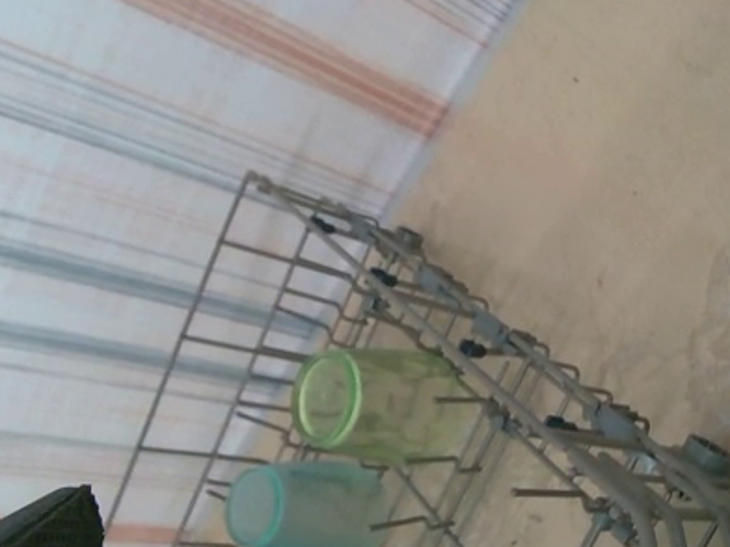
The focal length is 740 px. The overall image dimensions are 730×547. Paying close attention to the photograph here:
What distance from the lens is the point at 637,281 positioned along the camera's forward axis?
0.455 meters

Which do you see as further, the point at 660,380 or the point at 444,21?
the point at 444,21

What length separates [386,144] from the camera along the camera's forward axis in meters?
0.716

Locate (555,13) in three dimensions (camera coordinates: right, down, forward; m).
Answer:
(0.156, -0.212, 0.587)

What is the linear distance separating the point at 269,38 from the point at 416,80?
14.2 cm

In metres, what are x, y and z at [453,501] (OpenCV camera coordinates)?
(0.065, 0.166, 0.529)

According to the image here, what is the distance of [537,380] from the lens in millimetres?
496

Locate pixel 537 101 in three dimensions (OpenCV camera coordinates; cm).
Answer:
(13.9, -13.8, 58.0)

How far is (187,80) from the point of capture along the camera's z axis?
0.625 metres

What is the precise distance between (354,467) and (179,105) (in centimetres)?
33.3

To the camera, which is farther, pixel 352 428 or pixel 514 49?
pixel 514 49

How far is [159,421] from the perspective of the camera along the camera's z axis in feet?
2.735

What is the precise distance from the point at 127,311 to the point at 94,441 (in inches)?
7.01

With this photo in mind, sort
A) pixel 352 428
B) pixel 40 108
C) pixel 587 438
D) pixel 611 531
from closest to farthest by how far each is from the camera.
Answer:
pixel 587 438 → pixel 611 531 → pixel 352 428 → pixel 40 108

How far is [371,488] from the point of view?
54.4 cm

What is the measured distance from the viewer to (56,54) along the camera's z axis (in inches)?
23.03

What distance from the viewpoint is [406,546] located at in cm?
54.5

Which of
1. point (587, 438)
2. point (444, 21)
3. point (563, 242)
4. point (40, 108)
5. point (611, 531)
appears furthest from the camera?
point (444, 21)

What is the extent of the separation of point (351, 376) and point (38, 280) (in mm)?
366

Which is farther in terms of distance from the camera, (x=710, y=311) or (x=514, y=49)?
(x=514, y=49)

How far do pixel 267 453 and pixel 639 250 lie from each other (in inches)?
19.56

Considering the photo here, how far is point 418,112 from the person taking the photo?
0.704 meters

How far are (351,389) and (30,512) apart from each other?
14.97 inches
